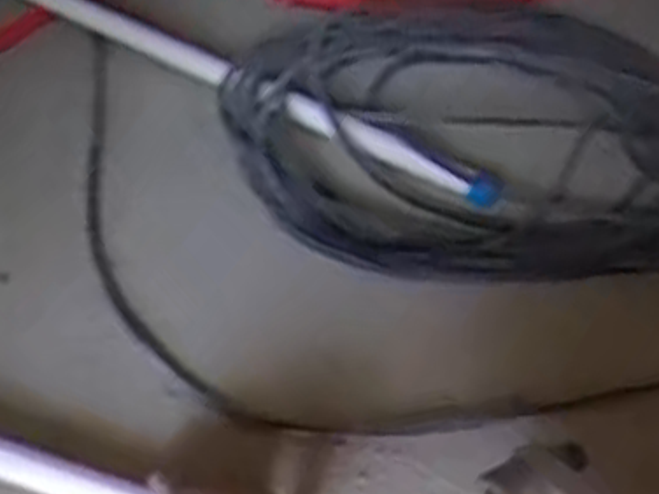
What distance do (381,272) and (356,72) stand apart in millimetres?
275

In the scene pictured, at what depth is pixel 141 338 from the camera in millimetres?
840

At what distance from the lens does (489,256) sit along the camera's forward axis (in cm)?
94.3

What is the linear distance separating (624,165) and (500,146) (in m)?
0.11

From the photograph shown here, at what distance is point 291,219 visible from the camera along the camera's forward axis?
94.1cm

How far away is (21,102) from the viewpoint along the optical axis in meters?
1.07

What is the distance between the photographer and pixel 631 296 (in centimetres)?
88.6

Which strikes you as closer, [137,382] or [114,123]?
[137,382]

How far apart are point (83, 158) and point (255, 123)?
0.16 m

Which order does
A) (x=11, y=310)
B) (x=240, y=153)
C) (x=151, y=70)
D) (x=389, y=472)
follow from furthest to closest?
1. (x=151, y=70)
2. (x=240, y=153)
3. (x=11, y=310)
4. (x=389, y=472)

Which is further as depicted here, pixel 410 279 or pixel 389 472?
pixel 410 279

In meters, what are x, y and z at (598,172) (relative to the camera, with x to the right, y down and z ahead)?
(0.237, -0.066, 1.018)

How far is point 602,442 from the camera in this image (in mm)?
836

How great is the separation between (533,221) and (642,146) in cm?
14.5

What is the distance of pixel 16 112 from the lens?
106.0 cm

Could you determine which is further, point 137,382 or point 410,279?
point 410,279

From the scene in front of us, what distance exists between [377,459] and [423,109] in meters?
0.42

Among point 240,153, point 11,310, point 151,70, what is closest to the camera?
point 11,310

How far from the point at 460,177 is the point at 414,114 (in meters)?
0.12

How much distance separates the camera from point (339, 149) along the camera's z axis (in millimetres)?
1004

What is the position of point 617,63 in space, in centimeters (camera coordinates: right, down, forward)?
(27.7, -17.6, 110.8)

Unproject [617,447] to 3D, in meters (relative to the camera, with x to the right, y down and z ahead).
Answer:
(0.206, 0.143, 0.828)

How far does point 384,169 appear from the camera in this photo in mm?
1005
